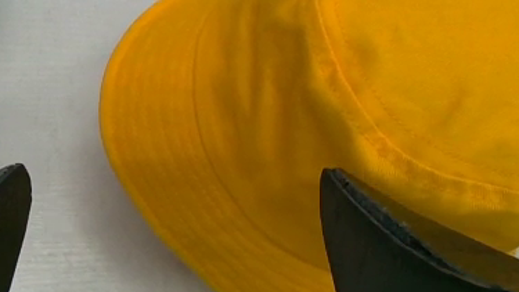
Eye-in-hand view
Question: Moving the yellow bucket hat which way, left or right, would make it more off-centre in the picture? Format: JSON
Answer: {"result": "right"}

Question: Would tapping the yellow bucket hat from the left move it closer to the middle of the image? Format: JSON
Answer: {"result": "no"}

